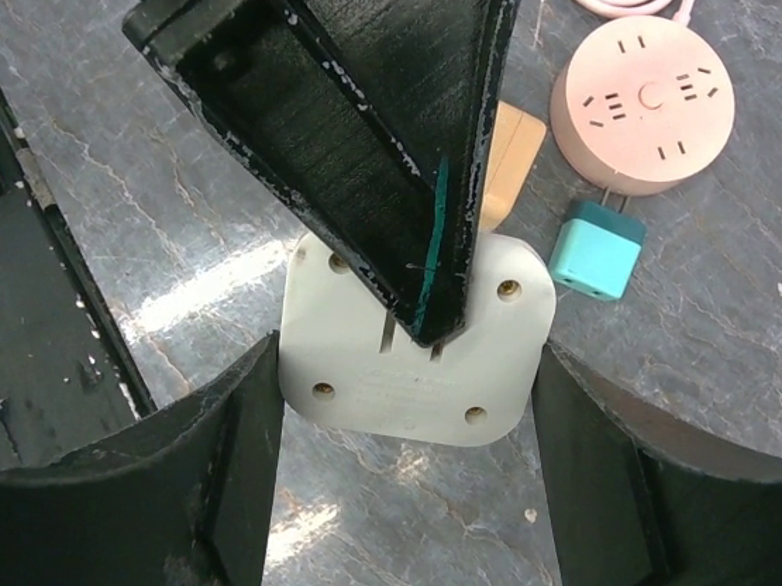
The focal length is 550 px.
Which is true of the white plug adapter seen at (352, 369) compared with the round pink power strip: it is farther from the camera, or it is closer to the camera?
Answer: Closer.
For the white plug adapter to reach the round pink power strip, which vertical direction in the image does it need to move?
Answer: Up.
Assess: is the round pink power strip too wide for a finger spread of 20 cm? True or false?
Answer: False.
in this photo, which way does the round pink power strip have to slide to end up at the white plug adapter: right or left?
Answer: Left.
